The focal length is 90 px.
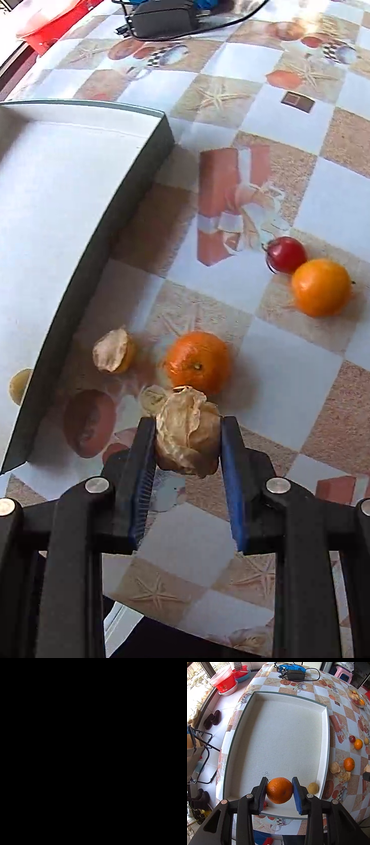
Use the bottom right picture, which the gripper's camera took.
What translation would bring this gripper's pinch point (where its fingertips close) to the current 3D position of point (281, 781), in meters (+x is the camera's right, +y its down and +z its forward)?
(0.003, -0.007, -0.026)

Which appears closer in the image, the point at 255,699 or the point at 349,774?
the point at 349,774

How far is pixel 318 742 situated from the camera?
0.659 ft

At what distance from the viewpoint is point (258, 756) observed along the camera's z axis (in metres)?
0.192

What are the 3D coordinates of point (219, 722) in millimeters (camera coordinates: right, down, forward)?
(-733, -400, 841)

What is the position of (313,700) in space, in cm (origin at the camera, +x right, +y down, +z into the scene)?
(9.3, -14.4, 18.8)

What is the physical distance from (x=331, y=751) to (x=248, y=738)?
0.707ft

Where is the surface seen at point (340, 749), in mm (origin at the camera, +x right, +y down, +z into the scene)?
(176, -13, 199)

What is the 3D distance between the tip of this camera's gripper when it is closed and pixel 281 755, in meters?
0.075

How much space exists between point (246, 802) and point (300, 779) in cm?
14.3

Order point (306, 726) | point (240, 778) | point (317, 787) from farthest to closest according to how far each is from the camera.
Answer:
point (306, 726), point (240, 778), point (317, 787)

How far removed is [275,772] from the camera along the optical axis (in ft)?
0.611

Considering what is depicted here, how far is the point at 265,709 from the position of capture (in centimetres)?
21.5

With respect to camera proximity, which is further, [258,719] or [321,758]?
[258,719]

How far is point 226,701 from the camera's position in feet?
2.961

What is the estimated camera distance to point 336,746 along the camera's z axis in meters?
0.201

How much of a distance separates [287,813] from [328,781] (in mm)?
128

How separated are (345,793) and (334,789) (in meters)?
0.050

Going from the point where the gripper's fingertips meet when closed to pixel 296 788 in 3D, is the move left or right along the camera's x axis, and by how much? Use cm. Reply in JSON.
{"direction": "right", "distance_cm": 2.0}

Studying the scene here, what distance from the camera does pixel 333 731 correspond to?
20.8 cm

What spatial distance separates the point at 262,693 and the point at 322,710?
0.583ft

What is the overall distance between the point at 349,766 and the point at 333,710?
18.5cm

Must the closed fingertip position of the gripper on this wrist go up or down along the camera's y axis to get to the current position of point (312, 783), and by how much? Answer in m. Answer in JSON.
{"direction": "down", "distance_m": 0.023}

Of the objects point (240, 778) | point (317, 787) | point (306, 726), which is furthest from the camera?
point (306, 726)

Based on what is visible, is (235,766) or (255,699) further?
(255,699)

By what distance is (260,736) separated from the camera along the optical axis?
20.1 centimetres

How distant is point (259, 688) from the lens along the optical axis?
0.234 meters
